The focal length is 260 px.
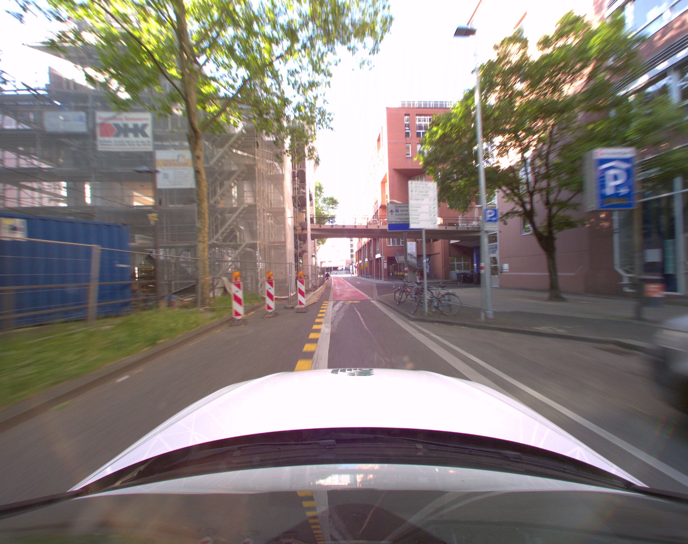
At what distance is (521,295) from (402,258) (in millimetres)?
23886

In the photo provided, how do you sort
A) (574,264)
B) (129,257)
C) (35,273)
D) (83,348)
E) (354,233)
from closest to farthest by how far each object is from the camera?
(83,348) → (35,273) → (129,257) → (574,264) → (354,233)

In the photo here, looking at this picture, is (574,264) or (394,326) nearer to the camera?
(394,326)

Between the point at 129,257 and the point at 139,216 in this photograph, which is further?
the point at 139,216

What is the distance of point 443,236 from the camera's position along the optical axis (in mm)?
24812

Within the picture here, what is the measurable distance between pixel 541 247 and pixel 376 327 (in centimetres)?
865

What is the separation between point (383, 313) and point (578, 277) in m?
10.3

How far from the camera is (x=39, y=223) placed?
612cm

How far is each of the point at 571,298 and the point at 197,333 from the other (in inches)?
563

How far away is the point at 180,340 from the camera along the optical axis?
564 centimetres

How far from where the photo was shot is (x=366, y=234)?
24.4 m

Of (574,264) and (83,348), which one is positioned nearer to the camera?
(83,348)

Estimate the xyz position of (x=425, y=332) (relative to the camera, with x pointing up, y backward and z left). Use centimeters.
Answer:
(-155, -647, -194)

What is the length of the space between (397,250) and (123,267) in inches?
1393

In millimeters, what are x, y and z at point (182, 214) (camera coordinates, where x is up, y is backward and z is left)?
(2886, -13434, 8701)

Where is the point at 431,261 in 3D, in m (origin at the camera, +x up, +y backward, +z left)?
(1.26, -37.28, -12.05)

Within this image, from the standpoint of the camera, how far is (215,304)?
1130 cm

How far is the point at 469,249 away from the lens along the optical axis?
33.9 meters

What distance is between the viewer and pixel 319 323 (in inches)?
315

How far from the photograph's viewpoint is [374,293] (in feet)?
63.4

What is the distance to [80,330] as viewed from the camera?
17.6ft

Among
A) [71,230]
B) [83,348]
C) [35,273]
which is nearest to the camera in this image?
[83,348]

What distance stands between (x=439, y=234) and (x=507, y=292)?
10.5 meters
